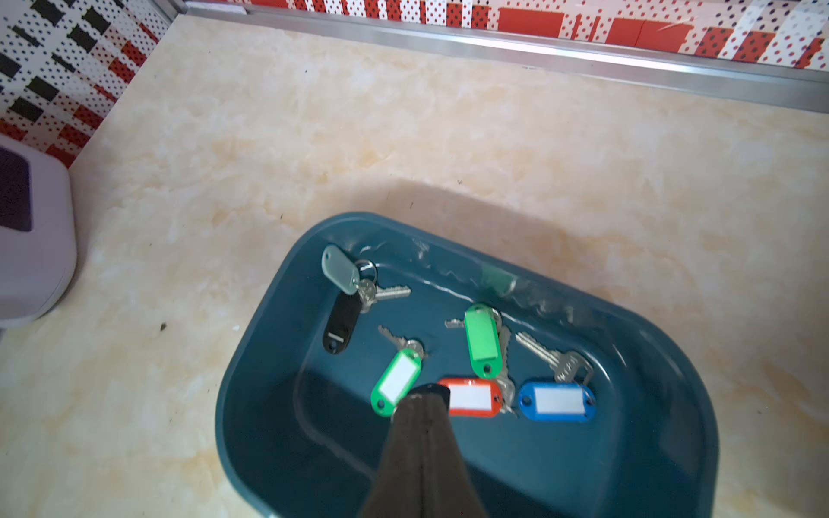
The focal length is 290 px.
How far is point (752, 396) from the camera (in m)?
0.18
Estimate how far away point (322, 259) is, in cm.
20.1
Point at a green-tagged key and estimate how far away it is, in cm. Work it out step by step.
Position in the image: (393, 387)
Edges: (376, 412), (416, 352)
Size in the image = √((416 − 376)² + (412 − 352)²) = 72 px
True size ≈ 5.1 cm
Distance = focal length × true size ÷ size in the image = 290 × 5.1 ÷ 72 = 20.5 cm
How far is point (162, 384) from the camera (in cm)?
25.3
